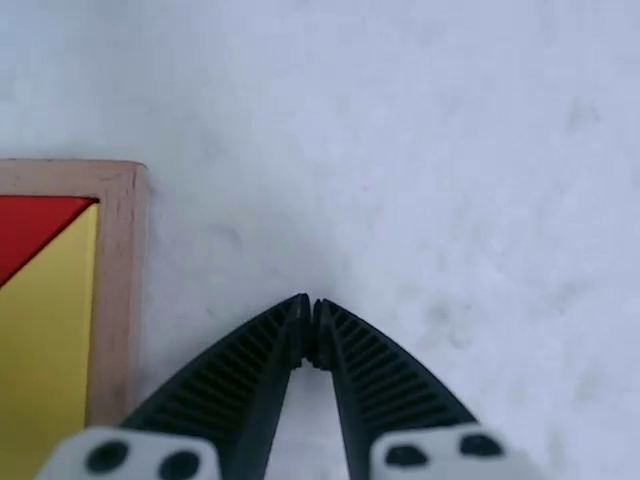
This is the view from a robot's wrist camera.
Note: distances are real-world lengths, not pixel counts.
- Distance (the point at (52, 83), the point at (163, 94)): 3.1cm
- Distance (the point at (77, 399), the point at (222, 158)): 7.3cm
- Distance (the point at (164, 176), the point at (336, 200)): 4.8cm
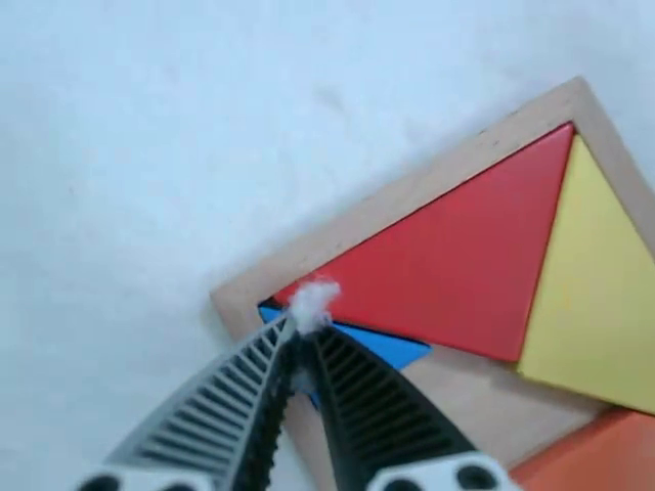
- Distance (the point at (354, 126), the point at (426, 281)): 5.1cm
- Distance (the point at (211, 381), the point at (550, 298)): 9.3cm
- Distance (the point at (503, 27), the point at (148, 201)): 11.8cm
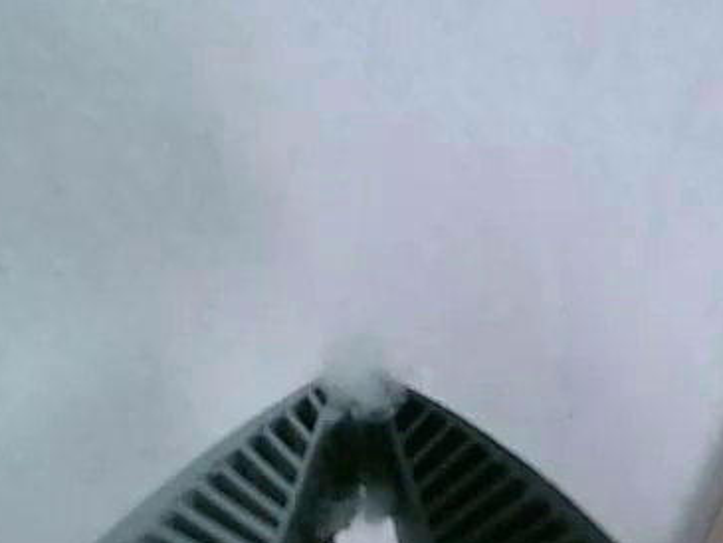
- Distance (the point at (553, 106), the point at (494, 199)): 2.0cm
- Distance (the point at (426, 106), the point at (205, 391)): 6.4cm
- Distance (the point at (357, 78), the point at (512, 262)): 4.3cm
